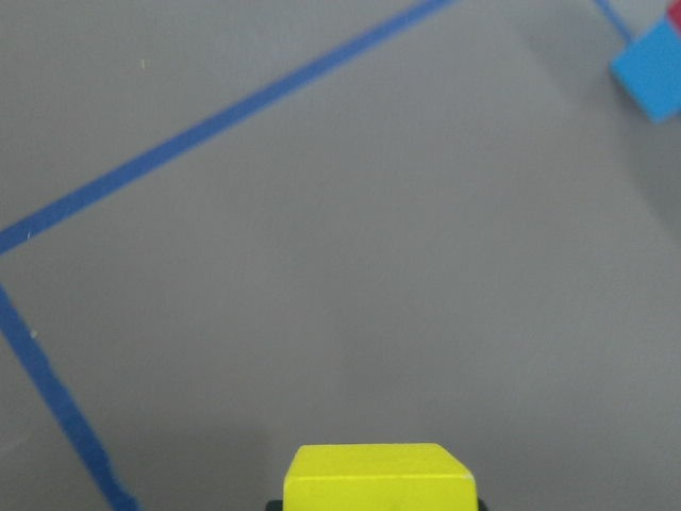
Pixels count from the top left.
Can you tell how far the spot at [417, 278] is from the camera? Roughly is fine. Answer: Roughly 285mm.
So how far away from us is the spot at [495, 242] in this picture? Roughly is fine. Answer: Roughly 302mm.
If you stretched a string from the spot at [495, 242] straight to the spot at [276, 142], how long would it be? Roughly is fine. Answer: Roughly 144mm.
At what distance from the camera does the spot at [631, 425] appear? Roughly is fine. Answer: Roughly 296mm.
Depth reading at the spot at [64, 89]? Roughly is fine. Answer: Roughly 262mm.
Which of these is closer to the viewer: the spot at [399, 145] or the spot at [123, 182]? Answer: The spot at [123, 182].
Range to the spot at [276, 142]? Roughly is fine. Answer: Roughly 283mm.
